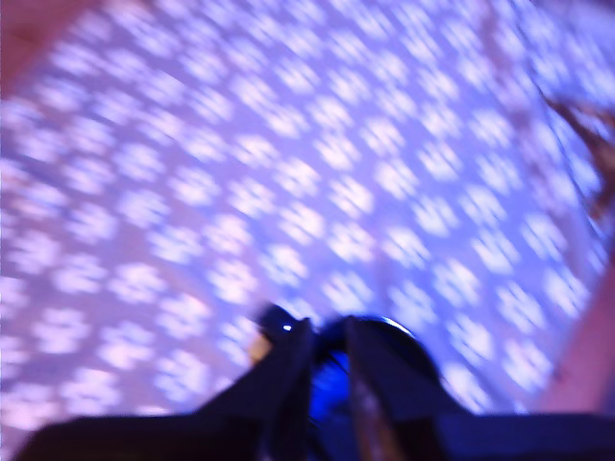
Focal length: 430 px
From the viewpoint of this photo, the point at column 558, row 13 is 444 mm away.
The depth of the point at column 293, row 36 is 428 mm.
In camera coordinates, the point at column 55, row 241 has a depth of 342 mm.
Measured point to point, the point at column 487, row 181 and the point at column 537, row 365 are 151 mm apart.
The point at column 12, row 334 sits 314 mm from the camera.
